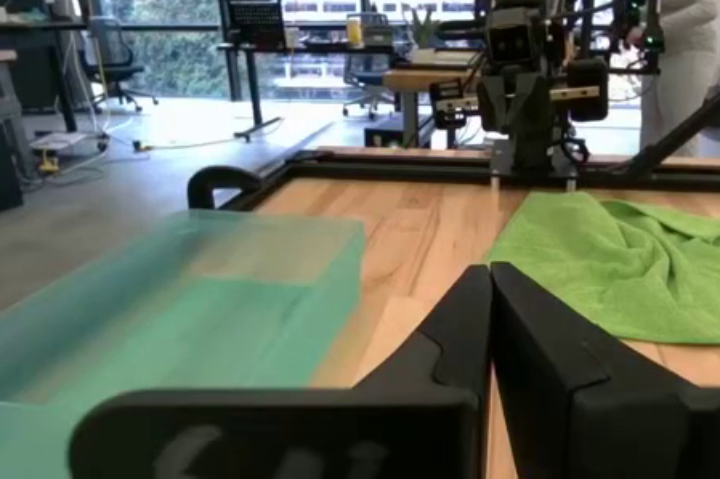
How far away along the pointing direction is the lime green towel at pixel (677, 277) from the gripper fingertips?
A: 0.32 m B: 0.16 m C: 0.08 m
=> A
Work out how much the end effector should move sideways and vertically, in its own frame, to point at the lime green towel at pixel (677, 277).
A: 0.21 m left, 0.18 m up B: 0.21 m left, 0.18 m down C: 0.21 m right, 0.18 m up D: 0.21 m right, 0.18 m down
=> D
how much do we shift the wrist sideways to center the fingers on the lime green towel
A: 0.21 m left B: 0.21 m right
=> B
